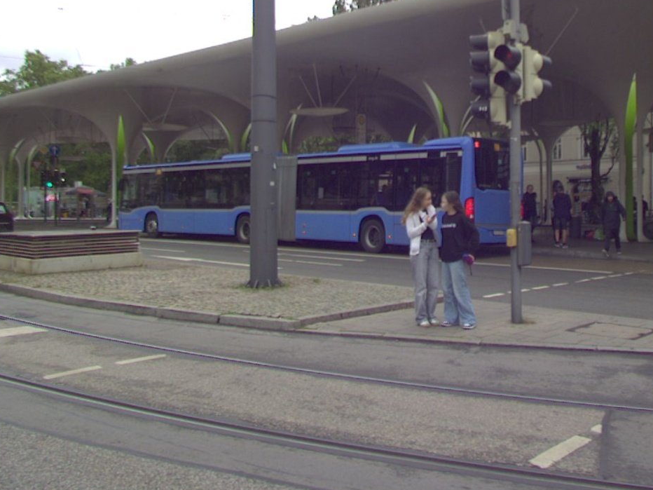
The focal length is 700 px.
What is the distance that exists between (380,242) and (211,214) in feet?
26.5

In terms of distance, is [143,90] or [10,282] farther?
[143,90]

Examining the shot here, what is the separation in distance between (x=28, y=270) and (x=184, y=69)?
1415cm

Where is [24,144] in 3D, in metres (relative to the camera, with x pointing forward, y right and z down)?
(50.32, -20.51, -6.87)

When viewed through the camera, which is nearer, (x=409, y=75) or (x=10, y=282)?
(x=10, y=282)

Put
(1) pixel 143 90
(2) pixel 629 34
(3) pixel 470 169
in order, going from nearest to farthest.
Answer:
(3) pixel 470 169, (2) pixel 629 34, (1) pixel 143 90

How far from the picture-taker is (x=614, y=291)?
11140mm

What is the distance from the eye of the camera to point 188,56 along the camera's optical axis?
81.7 ft

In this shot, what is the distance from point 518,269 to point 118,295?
18.9 feet

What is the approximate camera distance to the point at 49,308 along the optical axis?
1033 cm

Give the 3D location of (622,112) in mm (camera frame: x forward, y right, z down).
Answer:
(24219, 10792, -4662)

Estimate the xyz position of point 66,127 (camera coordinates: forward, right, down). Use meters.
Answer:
(50.00, -17.68, -7.94)

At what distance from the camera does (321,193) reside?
826 inches

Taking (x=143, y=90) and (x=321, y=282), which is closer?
(x=321, y=282)

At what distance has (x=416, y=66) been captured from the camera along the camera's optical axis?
23078 millimetres

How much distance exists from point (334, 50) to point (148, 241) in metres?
13.2

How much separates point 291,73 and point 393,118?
503 inches

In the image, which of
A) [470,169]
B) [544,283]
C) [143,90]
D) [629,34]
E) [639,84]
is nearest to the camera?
[544,283]

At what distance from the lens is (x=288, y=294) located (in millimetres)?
10268

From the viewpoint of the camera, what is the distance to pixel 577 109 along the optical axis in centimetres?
4020

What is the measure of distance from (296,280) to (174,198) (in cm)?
1693

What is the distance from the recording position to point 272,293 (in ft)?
34.1

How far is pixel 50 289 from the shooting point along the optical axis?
11511 mm
